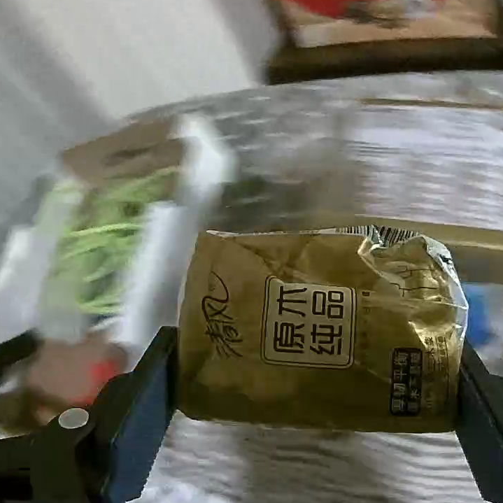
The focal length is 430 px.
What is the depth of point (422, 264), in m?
0.10
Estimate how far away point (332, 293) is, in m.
0.10
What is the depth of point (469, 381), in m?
0.09
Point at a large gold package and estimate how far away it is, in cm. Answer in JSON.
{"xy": [299, 328], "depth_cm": 9.5}
